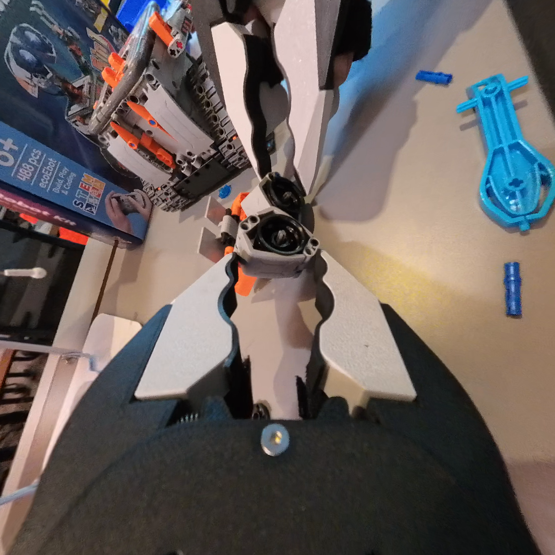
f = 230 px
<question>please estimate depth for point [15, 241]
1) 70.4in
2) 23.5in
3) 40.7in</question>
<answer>3</answer>
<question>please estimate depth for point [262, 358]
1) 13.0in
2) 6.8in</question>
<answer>2</answer>
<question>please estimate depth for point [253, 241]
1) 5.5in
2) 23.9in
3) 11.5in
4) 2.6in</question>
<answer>1</answer>
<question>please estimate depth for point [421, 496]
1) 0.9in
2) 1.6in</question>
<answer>2</answer>
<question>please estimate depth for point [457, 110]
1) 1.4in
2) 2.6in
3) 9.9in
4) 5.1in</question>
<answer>4</answer>
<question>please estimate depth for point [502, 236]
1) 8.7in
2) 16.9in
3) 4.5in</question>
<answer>3</answer>
